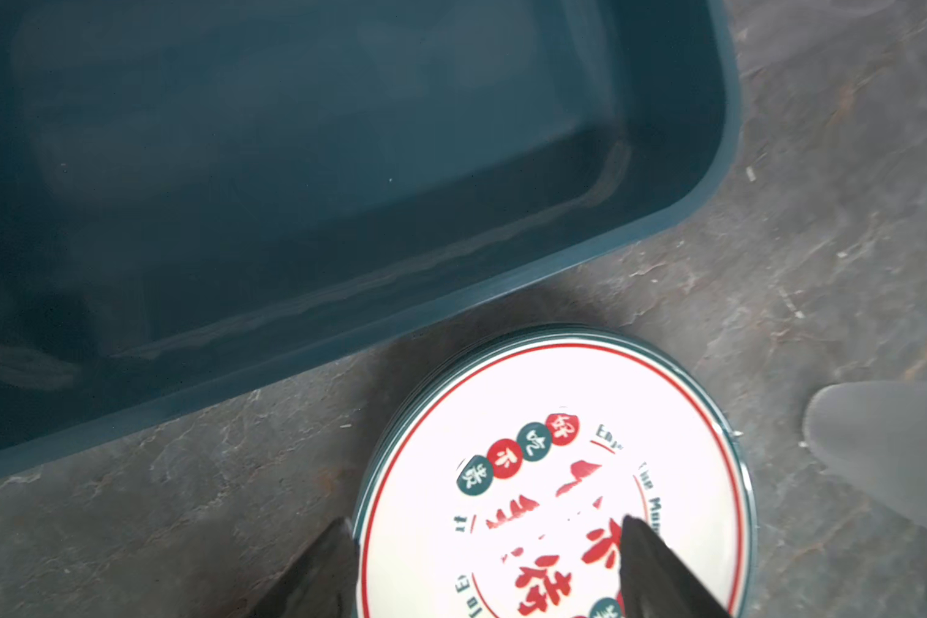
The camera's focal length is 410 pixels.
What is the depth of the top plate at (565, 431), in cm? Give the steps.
Actual size ≈ 19.8 cm
Edge pixels: (361, 494), (750, 494)
Apparent size = 750 − 361 = 389 px
Depth = focal length × actual size ÷ apparent size = 410 × 19.8 ÷ 389 = 20.9 cm
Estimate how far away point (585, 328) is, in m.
0.200
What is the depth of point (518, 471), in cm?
21.0
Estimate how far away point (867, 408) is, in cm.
22.9
